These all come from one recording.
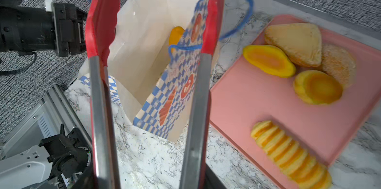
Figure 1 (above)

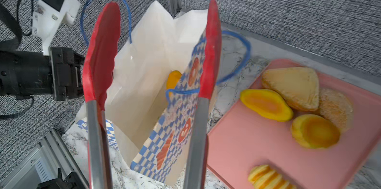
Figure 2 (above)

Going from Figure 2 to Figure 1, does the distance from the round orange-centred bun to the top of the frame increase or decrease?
decrease
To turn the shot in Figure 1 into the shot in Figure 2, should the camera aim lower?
no
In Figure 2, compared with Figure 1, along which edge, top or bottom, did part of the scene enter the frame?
top
